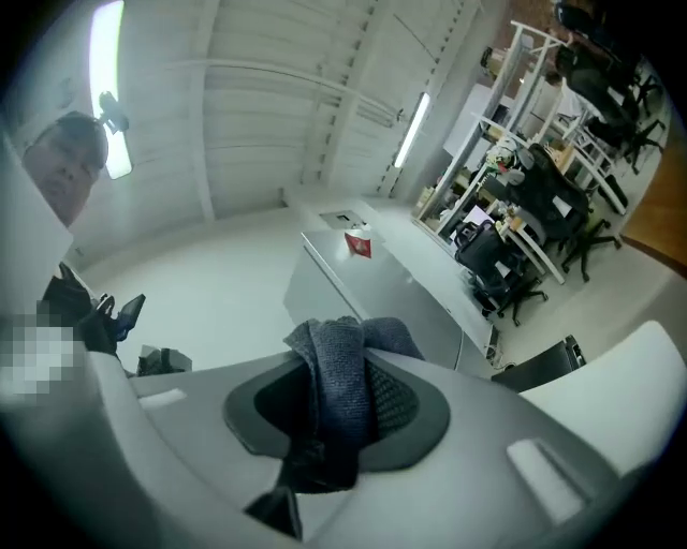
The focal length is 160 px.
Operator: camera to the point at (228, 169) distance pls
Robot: About 117.8 cm.
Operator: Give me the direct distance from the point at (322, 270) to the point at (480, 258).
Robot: About 139.9 cm.
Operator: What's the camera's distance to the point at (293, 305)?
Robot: About 83.4 cm.
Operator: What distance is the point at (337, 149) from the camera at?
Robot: About 156.4 cm.
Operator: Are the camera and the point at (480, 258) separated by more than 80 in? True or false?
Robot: False.
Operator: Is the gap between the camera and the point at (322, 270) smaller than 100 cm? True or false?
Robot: True.
